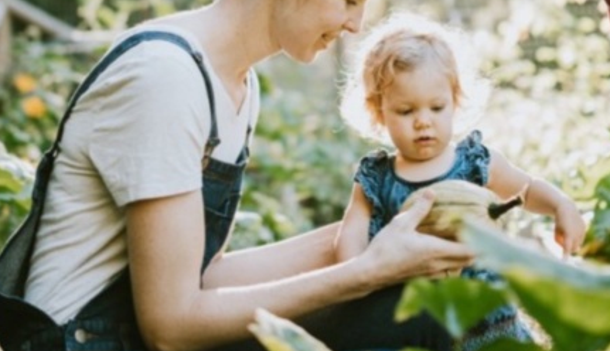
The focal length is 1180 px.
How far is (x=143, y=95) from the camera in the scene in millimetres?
1730

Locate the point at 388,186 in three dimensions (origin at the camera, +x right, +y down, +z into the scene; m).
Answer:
(0.16, 0.02, 2.33)

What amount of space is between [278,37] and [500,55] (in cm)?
407

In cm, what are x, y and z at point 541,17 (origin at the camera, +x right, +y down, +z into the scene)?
(122, -81, 605)

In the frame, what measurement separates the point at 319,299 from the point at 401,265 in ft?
0.46

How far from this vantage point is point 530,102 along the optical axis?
17.1 ft

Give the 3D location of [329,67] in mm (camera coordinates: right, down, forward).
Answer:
(183, -824, 8951)

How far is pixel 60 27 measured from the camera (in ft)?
23.9

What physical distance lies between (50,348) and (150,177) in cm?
31

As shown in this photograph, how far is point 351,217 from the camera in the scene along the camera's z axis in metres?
2.32

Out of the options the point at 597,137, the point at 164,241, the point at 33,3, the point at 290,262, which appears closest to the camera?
the point at 164,241

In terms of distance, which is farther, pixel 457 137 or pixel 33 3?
pixel 33 3

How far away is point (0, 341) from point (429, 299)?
118 cm

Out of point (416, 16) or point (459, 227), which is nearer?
point (459, 227)

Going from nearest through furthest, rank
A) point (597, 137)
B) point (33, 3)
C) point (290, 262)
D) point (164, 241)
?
1. point (164, 241)
2. point (290, 262)
3. point (597, 137)
4. point (33, 3)

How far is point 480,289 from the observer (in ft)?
2.81

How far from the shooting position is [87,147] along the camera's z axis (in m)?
1.79

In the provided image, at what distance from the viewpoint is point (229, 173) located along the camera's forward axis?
193 cm

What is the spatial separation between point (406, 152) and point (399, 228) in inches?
25.2

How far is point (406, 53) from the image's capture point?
7.84 ft

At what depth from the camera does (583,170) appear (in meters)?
3.37

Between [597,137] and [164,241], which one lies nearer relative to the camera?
[164,241]

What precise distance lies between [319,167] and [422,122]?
276 centimetres
